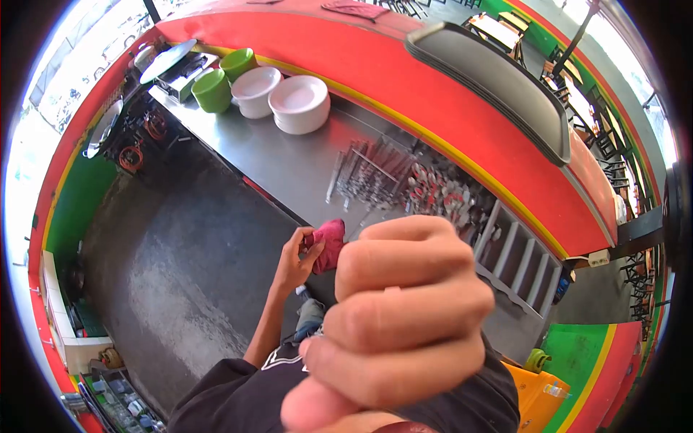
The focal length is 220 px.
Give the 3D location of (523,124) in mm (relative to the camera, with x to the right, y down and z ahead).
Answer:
(415, -215, 350)

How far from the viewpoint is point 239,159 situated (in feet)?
2.969

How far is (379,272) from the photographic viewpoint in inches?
2.72

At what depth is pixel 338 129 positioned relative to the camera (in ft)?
2.913

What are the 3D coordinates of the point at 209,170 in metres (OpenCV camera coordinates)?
(-1.213, -0.422, 1.690)

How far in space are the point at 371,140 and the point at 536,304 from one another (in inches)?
37.88

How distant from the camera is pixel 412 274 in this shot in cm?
7.1

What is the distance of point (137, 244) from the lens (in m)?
1.478

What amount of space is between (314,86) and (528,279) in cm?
113.3

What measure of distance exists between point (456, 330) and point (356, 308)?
0.036 metres

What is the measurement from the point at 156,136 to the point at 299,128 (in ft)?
5.766

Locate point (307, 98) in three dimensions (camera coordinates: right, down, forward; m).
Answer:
(-0.140, -0.454, 0.756)

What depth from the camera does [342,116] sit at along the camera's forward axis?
0.930m

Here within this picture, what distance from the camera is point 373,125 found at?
2.863ft

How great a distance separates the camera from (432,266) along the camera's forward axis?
0.073m

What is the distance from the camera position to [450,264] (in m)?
0.074
